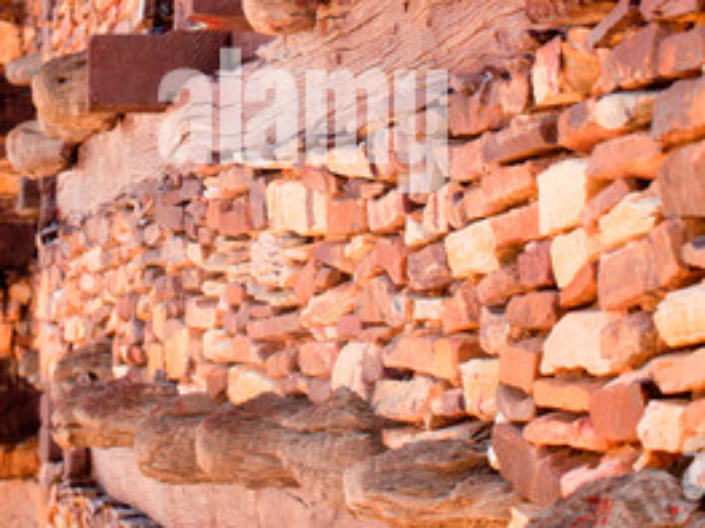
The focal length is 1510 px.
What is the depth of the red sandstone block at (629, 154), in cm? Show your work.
Edge pixels: (586, 160), (664, 155)
Actual size: about 11.0 cm
Apparent size = sqrt((664 - 586)^2 + (160 - 155)^2) = 78 px
Distance from the camera = focal length * actual size / apparent size = 1510 * 11.0 / 78 = 212.9 cm
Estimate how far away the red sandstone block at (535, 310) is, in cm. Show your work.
Edge pixels: (505, 313), (559, 313)
Actual size: about 8.4 cm
Apparent size = 559 - 505 = 54 px
Distance from the camera = focal length * actual size / apparent size = 1510 * 8.4 / 54 = 234.9 cm
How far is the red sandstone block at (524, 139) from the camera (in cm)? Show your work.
Edge pixels: (481, 150), (557, 129)
Actual size: about 12.7 cm
Apparent size = sqrt((557 - 481)^2 + (150 - 129)^2) = 79 px
Distance from the camera = focal length * actual size / apparent size = 1510 * 12.7 / 79 = 242.7 cm
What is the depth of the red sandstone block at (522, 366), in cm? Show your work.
Edge pixels: (526, 340), (526, 395)
Actual size: about 8.6 cm
Apparent size = 395 - 340 = 55 px
Distance from the camera = focal length * actual size / apparent size = 1510 * 8.6 / 55 = 236.1 cm
